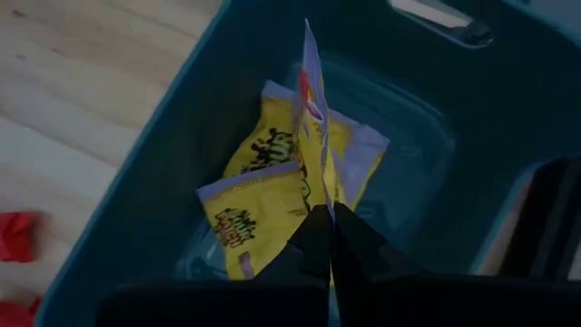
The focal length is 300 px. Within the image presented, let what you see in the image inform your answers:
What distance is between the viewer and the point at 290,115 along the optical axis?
16.8 centimetres

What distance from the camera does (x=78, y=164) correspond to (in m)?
0.187

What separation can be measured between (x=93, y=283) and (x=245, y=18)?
12.3cm

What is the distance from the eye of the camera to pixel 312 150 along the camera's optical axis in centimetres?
11.3

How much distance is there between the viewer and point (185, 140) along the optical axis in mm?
129

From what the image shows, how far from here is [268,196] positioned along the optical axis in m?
0.165

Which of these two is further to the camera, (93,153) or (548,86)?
(93,153)

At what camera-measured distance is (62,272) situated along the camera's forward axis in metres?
0.102

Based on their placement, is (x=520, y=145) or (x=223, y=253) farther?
(x=223, y=253)

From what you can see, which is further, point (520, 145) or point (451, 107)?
point (451, 107)

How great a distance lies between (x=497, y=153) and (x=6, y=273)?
11.42 inches

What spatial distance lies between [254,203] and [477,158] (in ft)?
0.406

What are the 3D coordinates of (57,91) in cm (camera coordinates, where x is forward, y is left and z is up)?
(19.1, 15.4, 4.8)

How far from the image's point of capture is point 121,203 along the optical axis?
111mm

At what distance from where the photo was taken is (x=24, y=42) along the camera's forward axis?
7.68 inches

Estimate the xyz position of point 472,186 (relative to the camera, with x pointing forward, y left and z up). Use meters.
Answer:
(0.154, -0.094, -0.011)

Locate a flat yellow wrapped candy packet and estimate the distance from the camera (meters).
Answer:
(312,136), 0.113 meters

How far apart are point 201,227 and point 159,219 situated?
0.129 ft
